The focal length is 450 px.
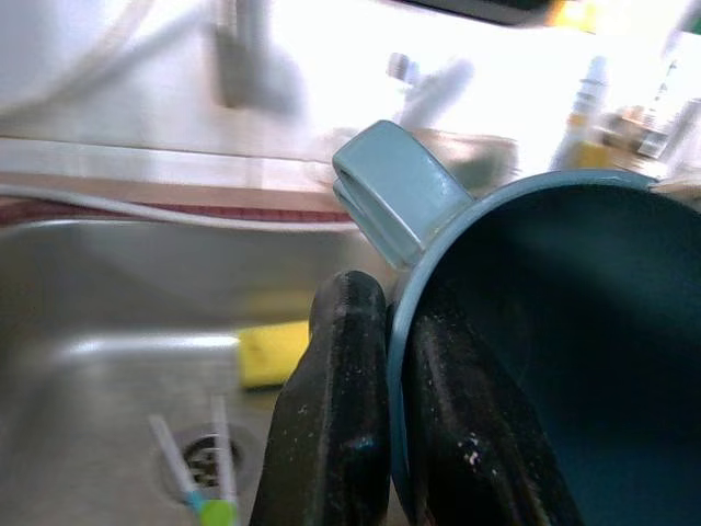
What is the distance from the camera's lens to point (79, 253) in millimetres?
412

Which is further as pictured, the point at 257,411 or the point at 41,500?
the point at 257,411

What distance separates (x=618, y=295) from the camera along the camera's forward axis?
0.385ft

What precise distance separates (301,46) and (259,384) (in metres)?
0.347

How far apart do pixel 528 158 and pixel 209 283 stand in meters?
0.362

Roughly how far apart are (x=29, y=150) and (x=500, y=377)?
1.739 feet

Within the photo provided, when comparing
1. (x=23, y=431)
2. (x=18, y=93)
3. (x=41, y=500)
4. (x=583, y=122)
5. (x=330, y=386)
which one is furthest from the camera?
(x=583, y=122)

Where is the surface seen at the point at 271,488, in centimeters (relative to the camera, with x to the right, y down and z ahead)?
(-1.1, 2.9, 5.6)

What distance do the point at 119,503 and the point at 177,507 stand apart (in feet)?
0.143

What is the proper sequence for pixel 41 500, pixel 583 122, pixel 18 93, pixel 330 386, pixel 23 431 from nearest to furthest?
pixel 330 386
pixel 41 500
pixel 23 431
pixel 18 93
pixel 583 122

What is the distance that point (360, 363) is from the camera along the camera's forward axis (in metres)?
0.065

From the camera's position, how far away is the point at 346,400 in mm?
60

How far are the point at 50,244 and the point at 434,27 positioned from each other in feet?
1.429

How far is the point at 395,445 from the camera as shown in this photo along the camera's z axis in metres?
0.072

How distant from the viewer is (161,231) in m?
0.423

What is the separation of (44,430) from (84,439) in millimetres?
35

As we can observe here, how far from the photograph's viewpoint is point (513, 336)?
5.73 inches

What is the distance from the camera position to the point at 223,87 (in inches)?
15.32

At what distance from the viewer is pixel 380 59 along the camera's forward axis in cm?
47.4

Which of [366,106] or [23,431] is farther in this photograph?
[366,106]

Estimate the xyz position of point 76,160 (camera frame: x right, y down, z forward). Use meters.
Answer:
(-0.289, -0.104, 0.456)

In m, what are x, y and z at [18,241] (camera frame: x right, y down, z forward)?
(-0.288, -0.016, 0.376)

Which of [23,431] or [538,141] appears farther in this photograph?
[538,141]
